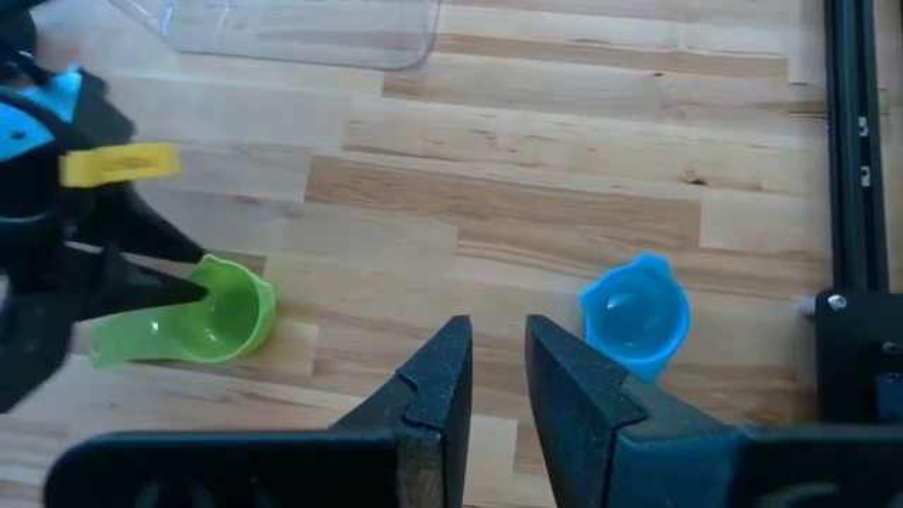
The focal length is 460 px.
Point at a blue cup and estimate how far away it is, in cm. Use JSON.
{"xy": [637, 316], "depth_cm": 29.3}
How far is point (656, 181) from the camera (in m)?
0.33
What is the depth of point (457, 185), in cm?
34.0
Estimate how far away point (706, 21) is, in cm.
35.5
